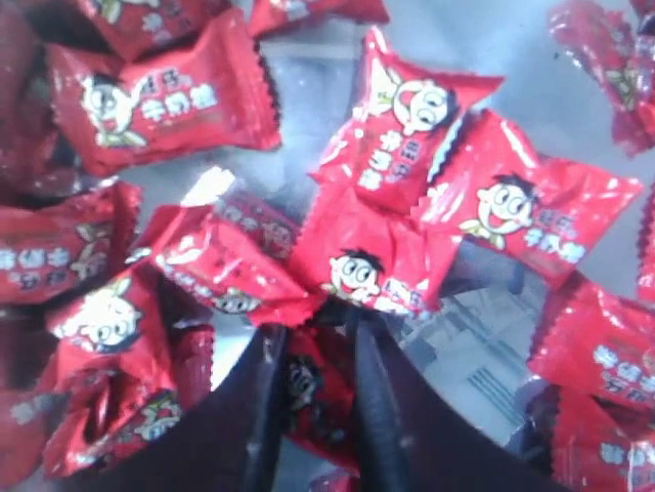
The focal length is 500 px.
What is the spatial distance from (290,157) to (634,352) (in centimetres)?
8.8

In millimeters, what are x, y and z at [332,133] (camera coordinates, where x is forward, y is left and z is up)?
(116, -1, 21)

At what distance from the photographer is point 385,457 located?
0.068 metres

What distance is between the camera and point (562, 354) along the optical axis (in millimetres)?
122

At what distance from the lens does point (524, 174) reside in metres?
0.101

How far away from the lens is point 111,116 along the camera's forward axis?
0.097 metres

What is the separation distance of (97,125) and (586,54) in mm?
105

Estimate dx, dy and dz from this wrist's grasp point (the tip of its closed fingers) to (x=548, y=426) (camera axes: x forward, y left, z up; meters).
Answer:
(0.009, -0.057, -0.019)

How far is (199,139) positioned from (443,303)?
7.1cm

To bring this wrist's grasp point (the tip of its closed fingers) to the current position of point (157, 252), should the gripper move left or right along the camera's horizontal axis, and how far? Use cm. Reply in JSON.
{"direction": "left", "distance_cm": 3.4}

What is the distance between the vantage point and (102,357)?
10.7 cm

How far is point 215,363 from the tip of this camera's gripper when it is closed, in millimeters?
28

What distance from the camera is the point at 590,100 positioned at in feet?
0.378

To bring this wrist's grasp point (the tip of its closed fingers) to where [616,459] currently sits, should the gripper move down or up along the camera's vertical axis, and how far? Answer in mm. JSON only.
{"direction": "down", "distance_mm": 22}

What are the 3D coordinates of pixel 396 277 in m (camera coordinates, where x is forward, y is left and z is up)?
(0.107, -0.015, -0.011)

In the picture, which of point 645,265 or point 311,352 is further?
point 645,265

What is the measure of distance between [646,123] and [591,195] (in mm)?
24

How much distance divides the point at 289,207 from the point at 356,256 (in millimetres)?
22

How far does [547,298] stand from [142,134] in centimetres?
10.3

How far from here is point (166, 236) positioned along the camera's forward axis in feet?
0.338

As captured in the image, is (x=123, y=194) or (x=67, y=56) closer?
(x=67, y=56)

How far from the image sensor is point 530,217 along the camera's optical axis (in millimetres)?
103

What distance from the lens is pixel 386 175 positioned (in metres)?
0.107

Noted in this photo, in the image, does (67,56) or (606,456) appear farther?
(606,456)

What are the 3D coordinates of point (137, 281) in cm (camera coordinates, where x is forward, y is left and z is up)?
(11.2, 4.2, -1.2)
